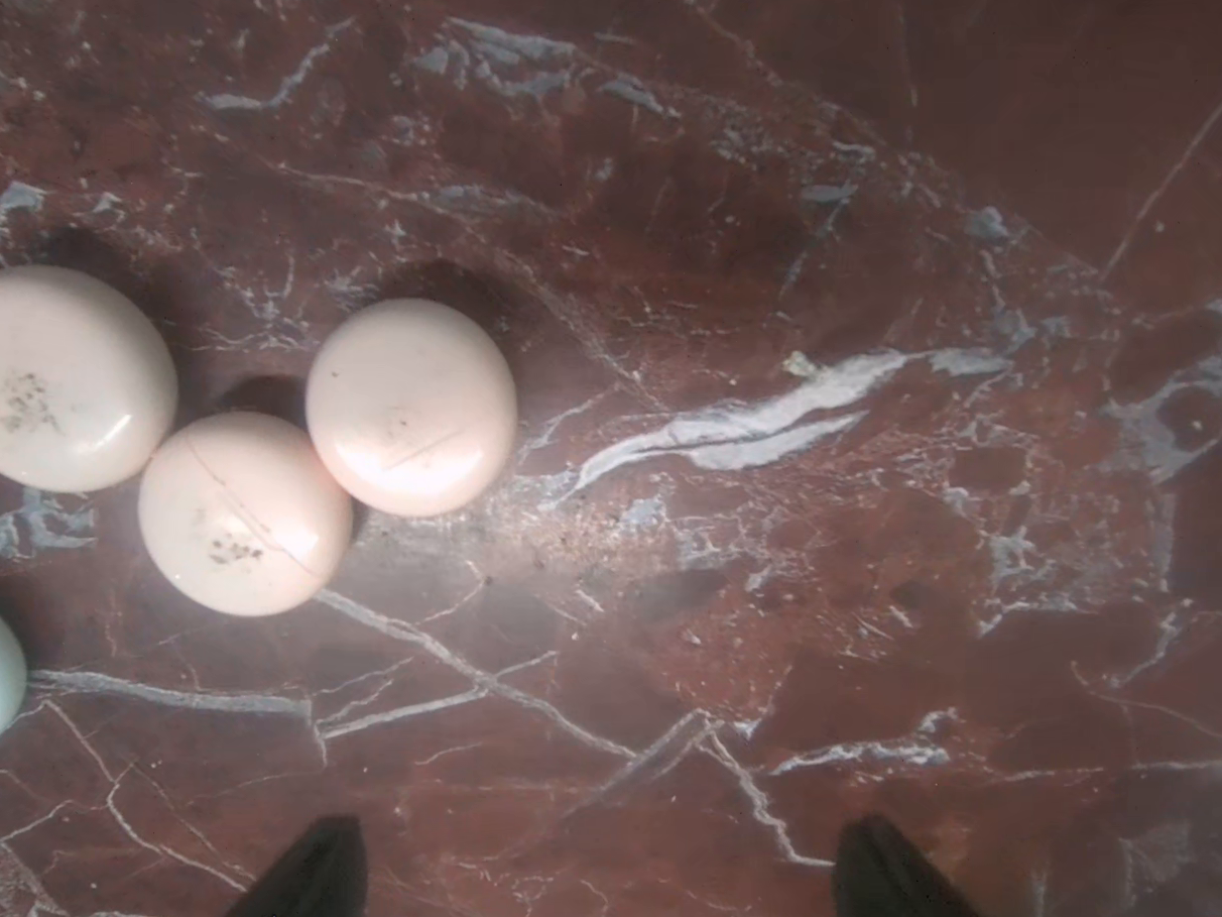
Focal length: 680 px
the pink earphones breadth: 4.8 centimeters.
